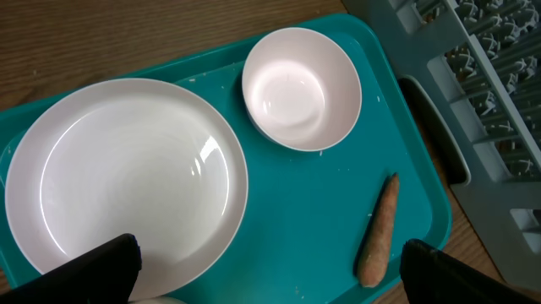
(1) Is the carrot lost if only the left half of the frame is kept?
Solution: yes
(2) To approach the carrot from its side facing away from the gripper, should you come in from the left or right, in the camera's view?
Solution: right
